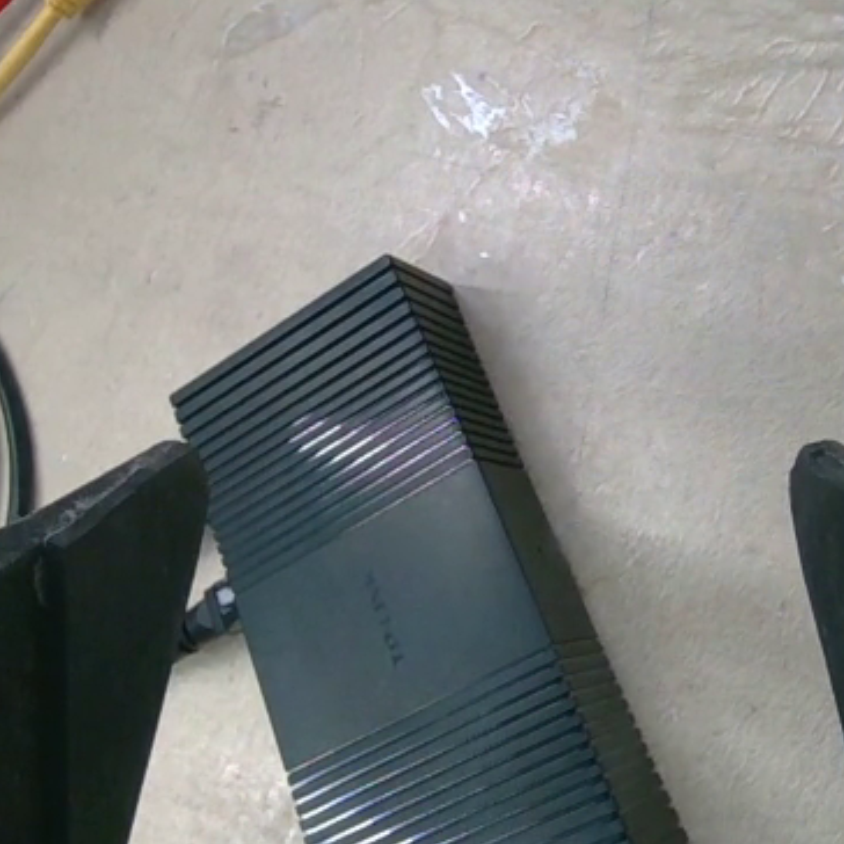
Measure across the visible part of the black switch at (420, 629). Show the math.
Actual size ≈ 6.9 cm
Edge pixels: (264, 697), (568, 566)
Size in the image = √((568 - 264)² + (697 - 566)²) = 331 px
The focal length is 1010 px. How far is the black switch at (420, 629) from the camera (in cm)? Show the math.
Distance from the camera = focal length × actual size / size in the image = 1010 × 6.9 / 331 = 21.1 cm
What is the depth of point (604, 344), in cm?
22.1
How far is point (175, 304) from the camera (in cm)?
27.7
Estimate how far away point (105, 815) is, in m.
0.11
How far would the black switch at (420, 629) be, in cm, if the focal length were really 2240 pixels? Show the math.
Distance from the camera = focal length × actual size / size in the image = 2240 × 6.9 / 331 = 46.7 cm
